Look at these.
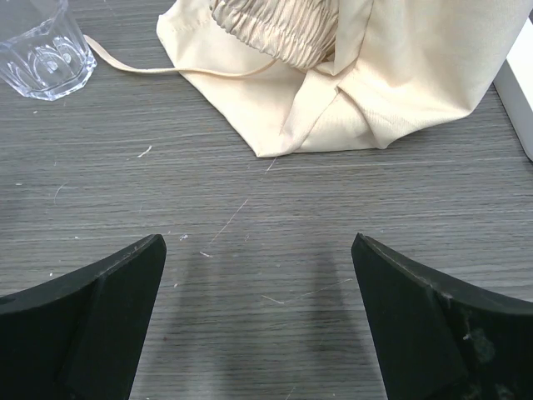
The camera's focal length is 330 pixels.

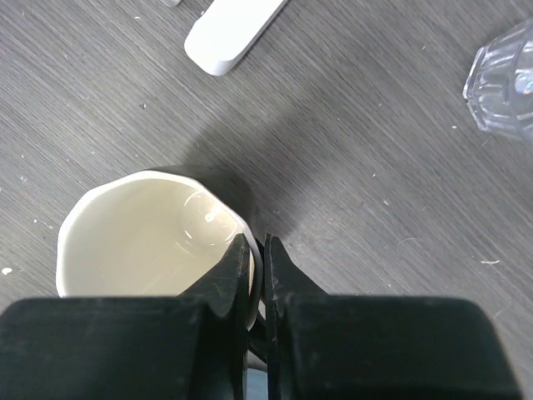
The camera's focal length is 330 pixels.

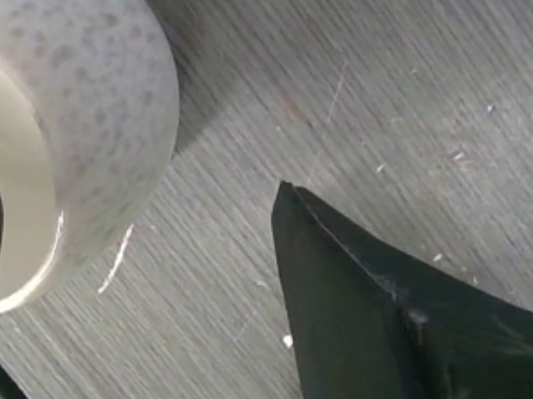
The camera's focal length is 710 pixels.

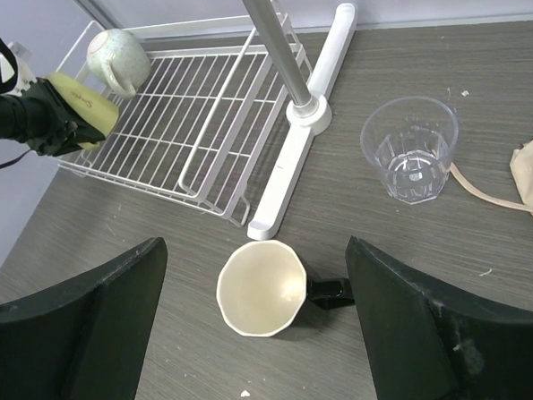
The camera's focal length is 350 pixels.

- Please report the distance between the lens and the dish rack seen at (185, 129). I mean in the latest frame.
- Maybe 24 in.
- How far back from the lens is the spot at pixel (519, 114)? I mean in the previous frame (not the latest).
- Maybe 8 in.
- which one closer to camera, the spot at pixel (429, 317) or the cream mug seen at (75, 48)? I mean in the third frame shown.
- Going with the spot at pixel (429, 317).
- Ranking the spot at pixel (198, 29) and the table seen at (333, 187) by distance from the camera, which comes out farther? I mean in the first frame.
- The more distant is the spot at pixel (198, 29).
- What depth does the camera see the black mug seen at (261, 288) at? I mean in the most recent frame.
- It's 13 in away.
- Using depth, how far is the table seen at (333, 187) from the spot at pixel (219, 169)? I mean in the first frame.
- ~3 in
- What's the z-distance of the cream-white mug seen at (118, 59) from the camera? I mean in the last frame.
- Approximately 23 in.
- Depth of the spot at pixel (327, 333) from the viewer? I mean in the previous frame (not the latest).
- Roughly 4 in.
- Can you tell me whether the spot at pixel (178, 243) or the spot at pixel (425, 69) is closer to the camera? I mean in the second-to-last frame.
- The spot at pixel (425, 69) is the nearer one.
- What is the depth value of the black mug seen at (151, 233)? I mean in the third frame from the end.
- About 6 in.
